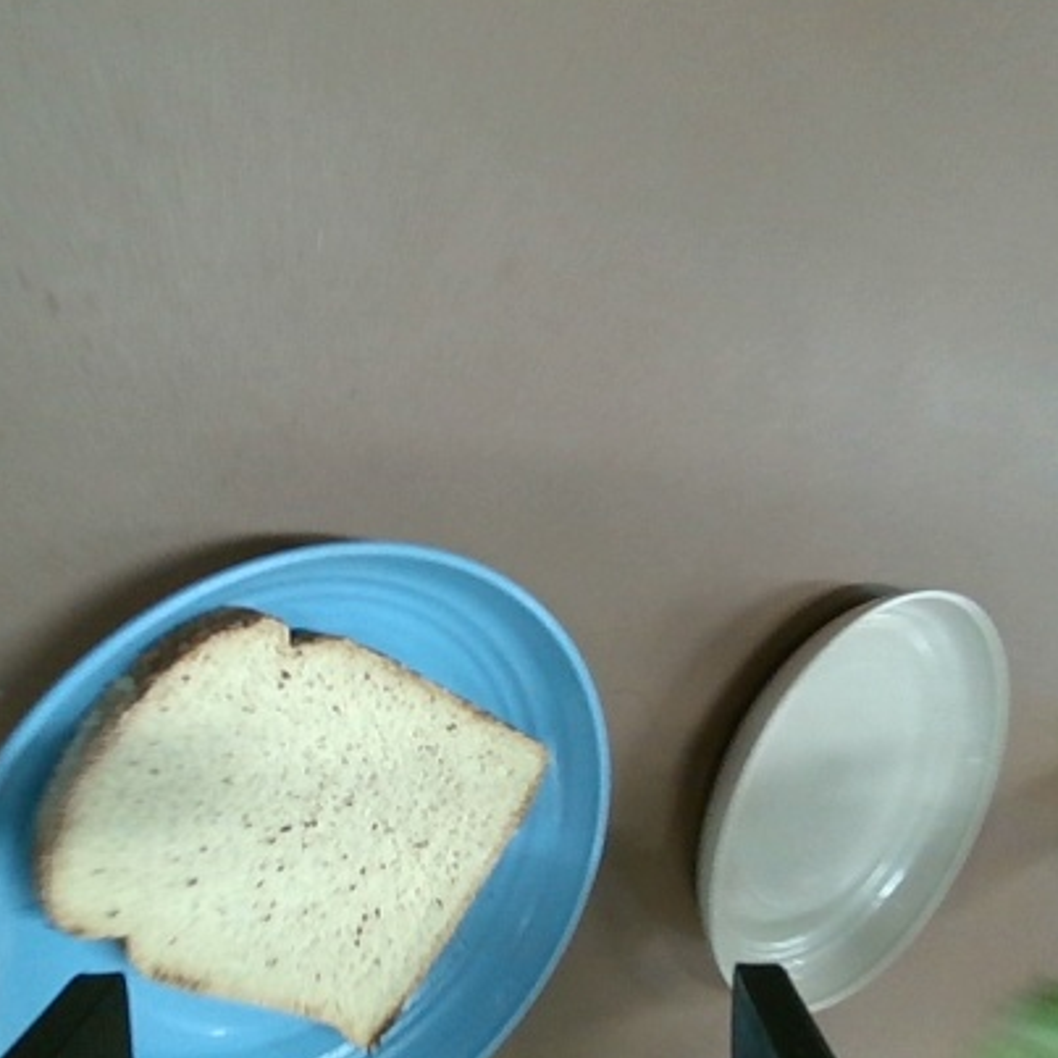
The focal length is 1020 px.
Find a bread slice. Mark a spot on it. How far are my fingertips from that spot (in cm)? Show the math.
Where the fingertips would meet: at (438, 991), depth: about 16.4 cm
Bread slice: at (279, 812), depth: about 27.5 cm
Forward = object depth - fingertip depth = 27.5 - 16.4 = 11.1 cm
Right of the fingertips: about -5.0 cm
Down from the fingertips: about -0.7 cm
Total distance = sqrt(forward^2 + right^2 + down^2) = sqrt(11.1^2 + (-5.0)^2 + (-0.7)^2) = 12.2 cm
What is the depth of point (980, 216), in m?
0.420
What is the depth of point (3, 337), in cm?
22.4
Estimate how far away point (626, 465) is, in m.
0.342
